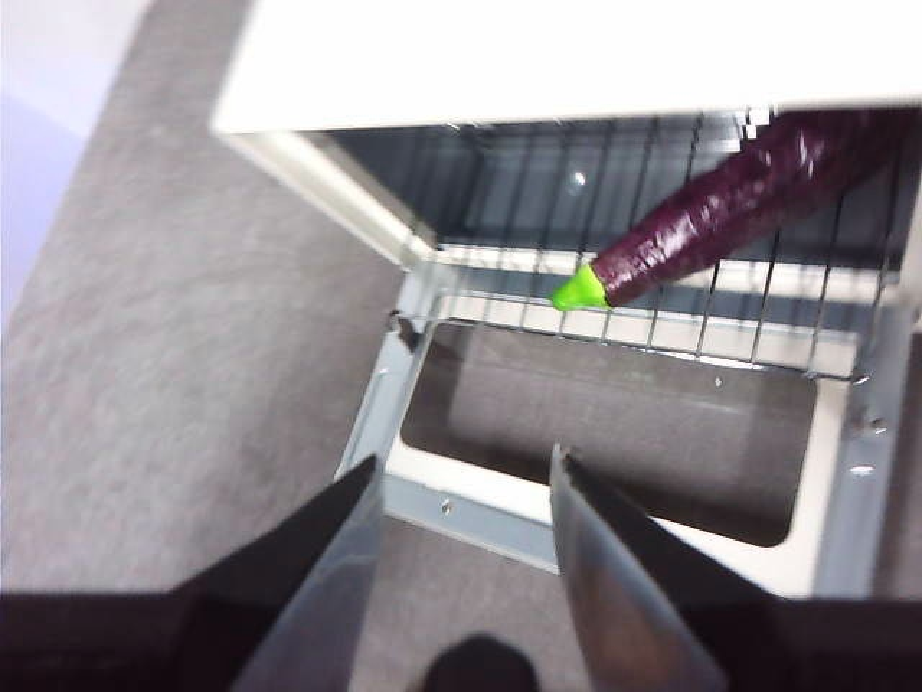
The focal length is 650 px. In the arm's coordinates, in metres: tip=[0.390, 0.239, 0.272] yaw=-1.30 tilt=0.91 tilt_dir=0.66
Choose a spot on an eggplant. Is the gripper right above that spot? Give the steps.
Eggplant: pixel (804, 157)
Where the gripper would land: (679, 585)
Offset right in the image ≈ 0.087 m
Offset up in the image ≈ 0.140 m
Image right, in the arm's axes = (cos(yaw), sin(yaw)) = (cos(-1.30), sin(-1.30)) = (0.267, -0.964)
Image up, in the arm's axes = (-sin(yaw), cos(yaw)) = (0.964, 0.267)
Move = offset right * image right + offset up * image up = 0.087 * (0.267, -0.964) + 0.140 * (0.964, 0.267) = (0.158, -0.046) m
Goal = tip + move = (0.390, 0.239) + (0.158, -0.046) = (0.548, 0.193) m
Length of the move = sqrt(0.158^2 + (-0.046)^2) = 0.165 m
Lined up (within 0.02 m)? 0.165 >= 0.02, so no
